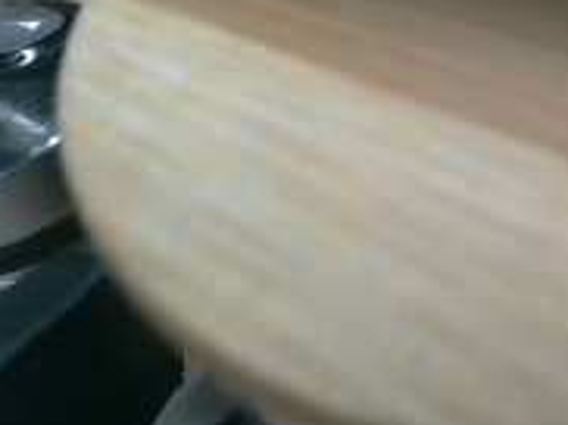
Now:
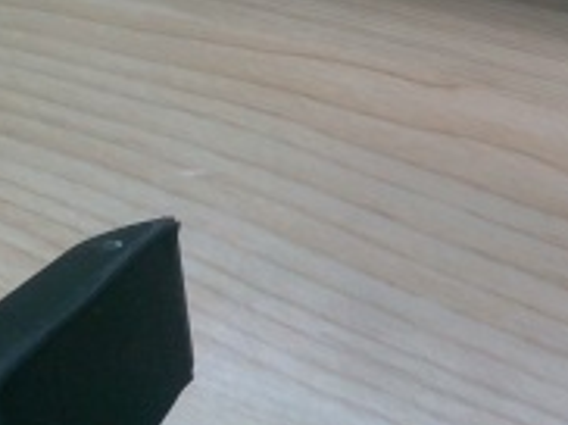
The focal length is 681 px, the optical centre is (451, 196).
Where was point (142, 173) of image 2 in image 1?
out of view
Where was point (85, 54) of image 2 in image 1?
out of view
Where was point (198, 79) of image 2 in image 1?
out of view
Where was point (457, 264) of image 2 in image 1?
out of view
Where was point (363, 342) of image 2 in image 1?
out of view
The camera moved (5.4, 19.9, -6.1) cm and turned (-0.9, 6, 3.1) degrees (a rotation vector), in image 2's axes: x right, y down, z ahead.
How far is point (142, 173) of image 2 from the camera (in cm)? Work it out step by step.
In image 1: out of view, so can't triangulate
Depth ≈ 15.0 cm
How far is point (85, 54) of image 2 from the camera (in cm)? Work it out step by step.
In image 1: out of view, so can't triangulate
Depth ≈ 17.6 cm
